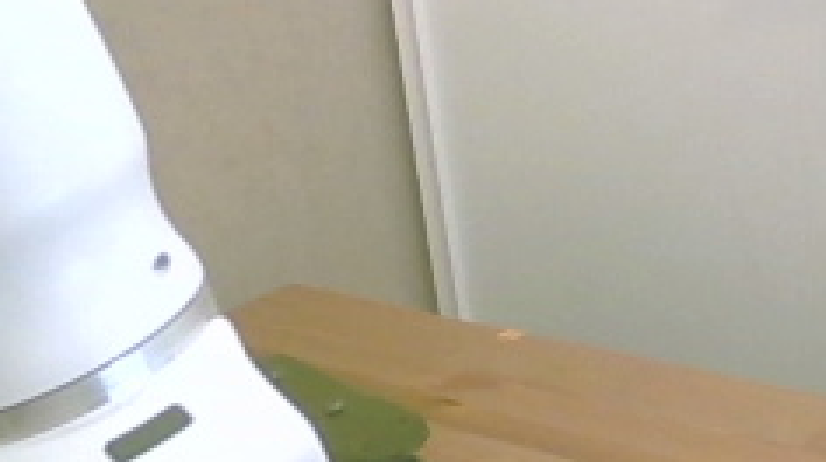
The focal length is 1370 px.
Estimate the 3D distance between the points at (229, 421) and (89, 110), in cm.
8.5
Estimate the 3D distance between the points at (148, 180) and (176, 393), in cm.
5.7
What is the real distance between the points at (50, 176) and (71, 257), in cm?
2.2
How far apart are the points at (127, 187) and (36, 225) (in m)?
0.03
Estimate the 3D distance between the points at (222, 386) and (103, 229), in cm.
5.0
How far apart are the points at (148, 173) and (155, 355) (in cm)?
4.8
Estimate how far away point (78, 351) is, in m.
0.34
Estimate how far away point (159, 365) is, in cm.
35.4
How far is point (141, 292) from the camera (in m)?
0.35
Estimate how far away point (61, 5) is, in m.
0.34
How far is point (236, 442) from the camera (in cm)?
33.3
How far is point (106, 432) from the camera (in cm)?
34.2
